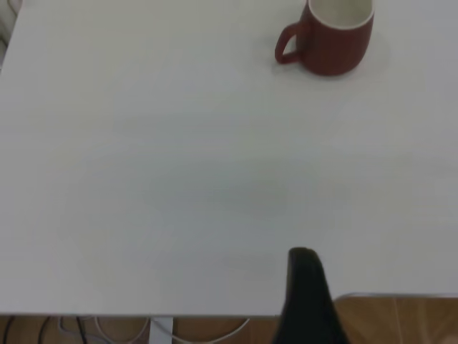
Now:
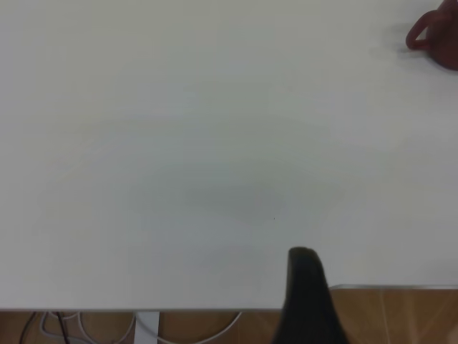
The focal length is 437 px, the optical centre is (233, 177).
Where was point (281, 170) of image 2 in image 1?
[293, 179]
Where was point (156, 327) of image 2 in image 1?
[170, 327]
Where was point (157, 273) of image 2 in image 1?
[173, 279]
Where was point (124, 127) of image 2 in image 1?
[141, 137]
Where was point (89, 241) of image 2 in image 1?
[107, 248]
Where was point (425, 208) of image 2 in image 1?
[436, 217]
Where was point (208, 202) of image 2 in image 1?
[222, 210]
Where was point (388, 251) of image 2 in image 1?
[399, 260]
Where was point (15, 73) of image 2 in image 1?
[36, 84]
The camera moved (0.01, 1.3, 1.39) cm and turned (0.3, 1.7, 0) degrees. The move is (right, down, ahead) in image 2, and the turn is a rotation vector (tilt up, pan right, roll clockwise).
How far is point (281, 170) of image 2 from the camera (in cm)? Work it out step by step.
Match in image 1: (293, 179)
Lens distortion: small
Corrected for the turn = (293, 179) rotated by (-0.3, -1.7, 0) degrees = (280, 181)
Shift in y = 181 − 170 = 11 px
Pixels from centre = 181 − 177 = 4 px
Depth = (focal length × move down − pixels from centre × move ahead) ÷ shift = (437 × 1.3 − 4 × 1.39) ÷ 11 = (568.1 − 5.56) ÷ 11 = 562.54 ÷ 11 = 51.1 cm
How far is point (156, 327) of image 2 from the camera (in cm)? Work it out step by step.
Match in image 1: (170, 327)
Lens distortion: small
Corrected for the turn = (170, 327) rotated by (-0.3, -1.7, 0) degrees = (157, 330)
Shift in y = 330 − 327 = 3 px, too small to triangulate
Depth ≈ 124.2 cm
